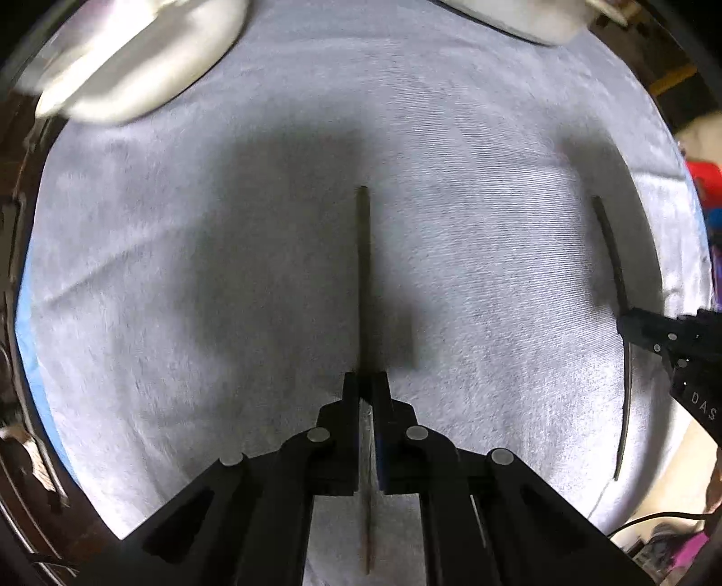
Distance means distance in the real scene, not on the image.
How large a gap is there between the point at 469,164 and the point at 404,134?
0.102 ft

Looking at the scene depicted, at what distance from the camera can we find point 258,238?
0.100 m

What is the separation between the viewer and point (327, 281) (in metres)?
0.103

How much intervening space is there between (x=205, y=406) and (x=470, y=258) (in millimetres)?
128

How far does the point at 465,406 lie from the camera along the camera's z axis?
0.108m

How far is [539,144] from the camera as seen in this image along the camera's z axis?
102 millimetres

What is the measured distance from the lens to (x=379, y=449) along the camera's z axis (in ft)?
0.242

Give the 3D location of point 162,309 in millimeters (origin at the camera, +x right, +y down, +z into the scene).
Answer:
(-86, -1, 98)

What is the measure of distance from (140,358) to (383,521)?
0.145 m

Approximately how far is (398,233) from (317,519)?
0.462 ft

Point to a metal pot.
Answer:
(518, 17)

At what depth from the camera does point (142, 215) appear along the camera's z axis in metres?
0.096

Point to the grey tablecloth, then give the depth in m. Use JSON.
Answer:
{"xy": [180, 270], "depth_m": 0.098}

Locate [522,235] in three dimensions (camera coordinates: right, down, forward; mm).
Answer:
(72, -33, 105)

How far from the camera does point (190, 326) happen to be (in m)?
0.099

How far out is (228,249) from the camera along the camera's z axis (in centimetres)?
9.9
